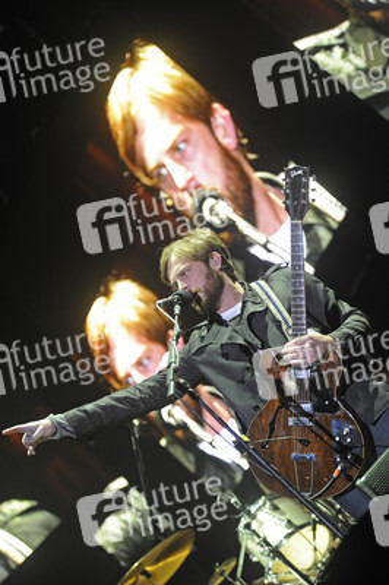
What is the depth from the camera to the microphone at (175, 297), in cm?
685.0
